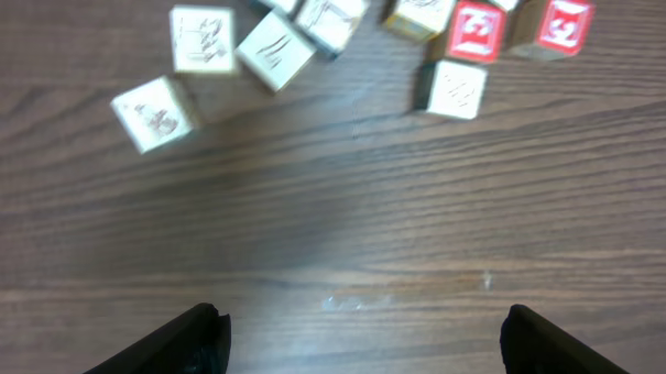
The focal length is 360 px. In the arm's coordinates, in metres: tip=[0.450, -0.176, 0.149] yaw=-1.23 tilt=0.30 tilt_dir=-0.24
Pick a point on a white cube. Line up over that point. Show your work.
White cube: pixel (275, 51)
Where the gripper would land: (314, 201)
Gap right in the picture ≈ -0.021 m
Gap up in the picture ≈ 0.089 m
Picture right, in the arm's axes = (cos(yaw), sin(yaw)) = (cos(-1.23), sin(-1.23)) = (0.334, -0.942)
Picture up, in the arm's axes = (-sin(yaw), cos(yaw)) = (0.942, 0.334)
Move = gap right × picture right + gap up × picture up = -0.021 × (0.334, -0.942) + 0.089 × (0.942, 0.334) = (0.077, 0.050) m
New position = tip + move = (0.450, -0.176) + (0.077, 0.050) = (0.527, -0.126) m
Length of the move = √(0.077² + 0.050²) = 0.092 m
Lined up to begin with (within 0.02 m)? 0.092 ≥ 0.02, so no
